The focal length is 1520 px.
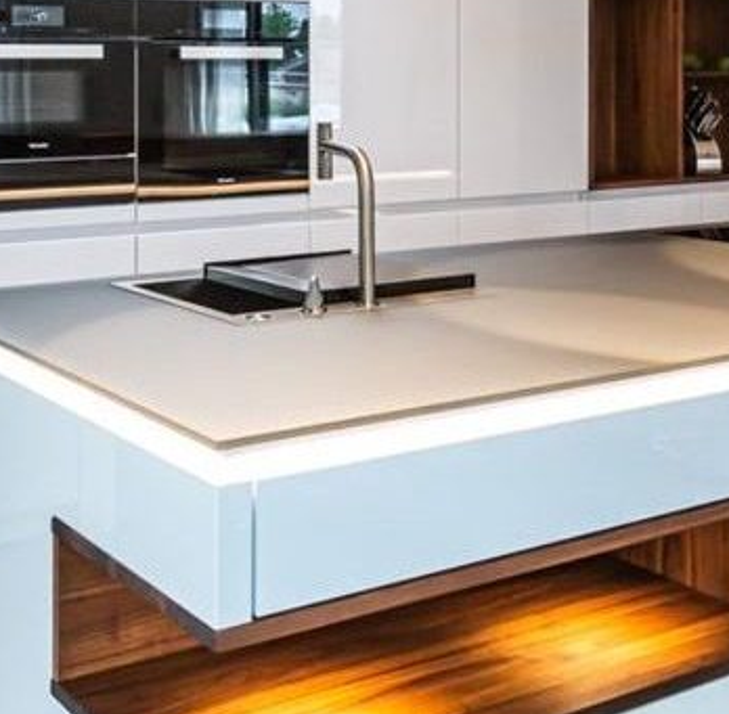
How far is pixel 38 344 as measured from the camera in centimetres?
221

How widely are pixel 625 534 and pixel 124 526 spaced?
0.63 meters

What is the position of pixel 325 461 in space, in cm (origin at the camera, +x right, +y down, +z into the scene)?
(-4, 11, 167)

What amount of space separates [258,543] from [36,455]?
22.7 inches

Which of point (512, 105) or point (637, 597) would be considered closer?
point (637, 597)

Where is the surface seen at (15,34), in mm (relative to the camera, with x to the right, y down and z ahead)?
(-929, -859, 4109)

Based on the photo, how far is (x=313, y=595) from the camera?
5.43 feet

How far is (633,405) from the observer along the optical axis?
6.33 ft

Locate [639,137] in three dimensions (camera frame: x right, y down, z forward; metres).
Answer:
(1.06, -0.85, 5.87)

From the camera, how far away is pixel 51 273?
424 cm

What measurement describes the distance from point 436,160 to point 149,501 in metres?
3.38

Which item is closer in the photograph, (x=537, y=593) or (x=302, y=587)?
(x=302, y=587)

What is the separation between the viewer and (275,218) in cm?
467

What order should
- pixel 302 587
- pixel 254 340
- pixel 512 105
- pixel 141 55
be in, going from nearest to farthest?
1. pixel 302 587
2. pixel 254 340
3. pixel 141 55
4. pixel 512 105

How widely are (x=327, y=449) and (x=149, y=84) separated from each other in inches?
113

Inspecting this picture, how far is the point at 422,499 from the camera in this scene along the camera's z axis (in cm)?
172

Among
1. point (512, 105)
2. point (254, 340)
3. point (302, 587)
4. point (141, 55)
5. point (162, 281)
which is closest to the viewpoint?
point (302, 587)

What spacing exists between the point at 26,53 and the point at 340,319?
6.93ft

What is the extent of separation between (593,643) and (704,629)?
18 cm

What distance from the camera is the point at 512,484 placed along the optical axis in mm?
1792

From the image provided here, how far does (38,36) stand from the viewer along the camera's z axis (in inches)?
163

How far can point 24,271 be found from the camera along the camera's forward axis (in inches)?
165

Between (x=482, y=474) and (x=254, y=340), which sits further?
(x=254, y=340)
